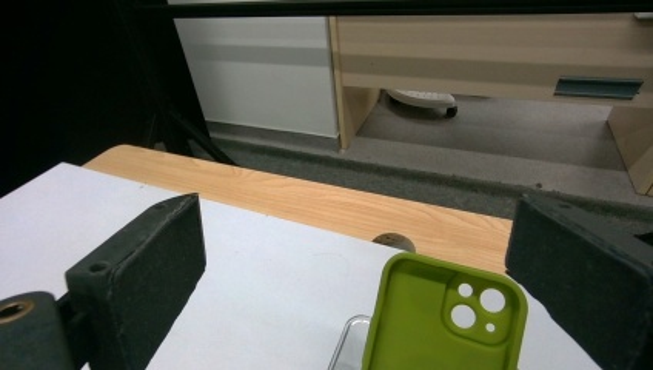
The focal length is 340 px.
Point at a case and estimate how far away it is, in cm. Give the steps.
Location: (442, 319)
Endpoints: (376, 308), (520, 339)
Apparent size = √((520 − 376)² + (339 − 308)²) = 147 px
Real size ≈ 7.6 cm
Depth = focal length × real size ÷ apparent size = 340 × 7.6 ÷ 147 = 17.6 cm
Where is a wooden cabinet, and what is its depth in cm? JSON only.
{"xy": [493, 53], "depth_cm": 112.8}
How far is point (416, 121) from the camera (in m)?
1.81
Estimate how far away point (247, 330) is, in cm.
28.7
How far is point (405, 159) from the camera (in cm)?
156.5
